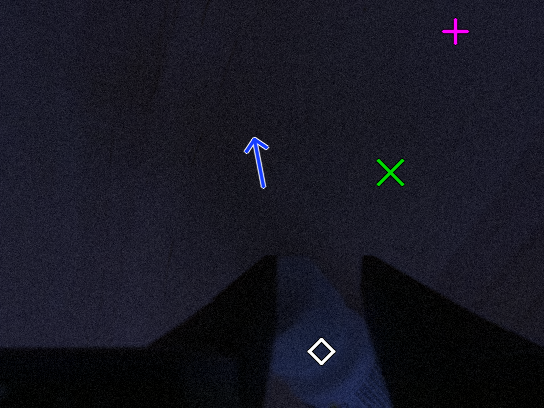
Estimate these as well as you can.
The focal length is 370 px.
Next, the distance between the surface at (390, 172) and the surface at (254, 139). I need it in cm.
~4.4 cm
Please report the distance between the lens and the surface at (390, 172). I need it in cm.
Roughly 11.4 cm from the viewpoint.
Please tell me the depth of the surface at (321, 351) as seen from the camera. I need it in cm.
Maybe 11.5 cm.
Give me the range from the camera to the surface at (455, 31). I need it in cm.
Roughly 9.4 cm.
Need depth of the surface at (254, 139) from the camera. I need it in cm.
Approximately 10.7 cm.
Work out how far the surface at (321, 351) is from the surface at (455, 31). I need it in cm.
Looks like 10.0 cm.
